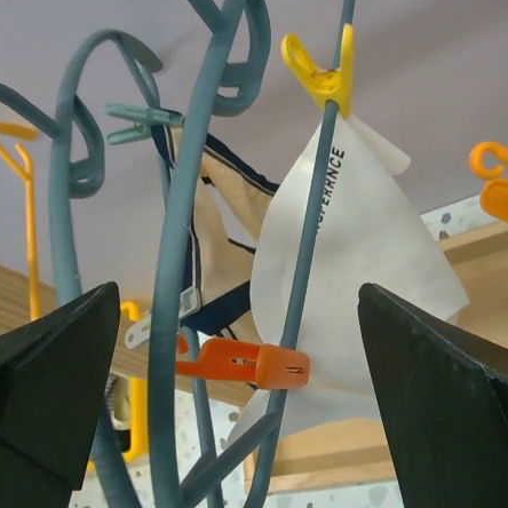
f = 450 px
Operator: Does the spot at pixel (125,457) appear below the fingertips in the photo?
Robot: Yes.
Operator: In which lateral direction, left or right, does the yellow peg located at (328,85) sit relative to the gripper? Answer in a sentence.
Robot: Horizontally, the yellow peg located at (328,85) is offset from the gripper to the right.
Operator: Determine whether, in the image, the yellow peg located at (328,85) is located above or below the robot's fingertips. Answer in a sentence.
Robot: In the image, the yellow peg located at (328,85) is above the robot's fingertips.
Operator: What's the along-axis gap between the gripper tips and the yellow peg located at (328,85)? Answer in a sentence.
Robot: The along-axis distance from the fingertips to the yellow peg located at (328,85) works out to 0.121 metres.
